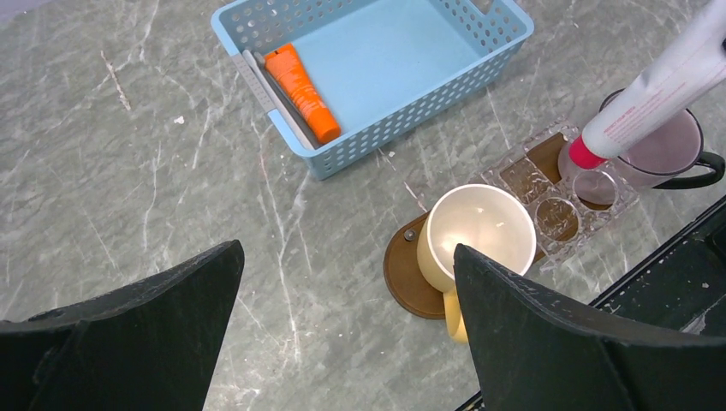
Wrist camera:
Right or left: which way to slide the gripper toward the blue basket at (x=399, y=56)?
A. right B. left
A
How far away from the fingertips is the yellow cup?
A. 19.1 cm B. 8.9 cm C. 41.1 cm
A
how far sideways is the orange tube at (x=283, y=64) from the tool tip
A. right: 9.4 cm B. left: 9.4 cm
B
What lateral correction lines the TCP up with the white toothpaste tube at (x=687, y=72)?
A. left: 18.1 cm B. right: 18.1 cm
B
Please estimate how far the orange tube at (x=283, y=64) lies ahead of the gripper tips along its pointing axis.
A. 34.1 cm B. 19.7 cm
A
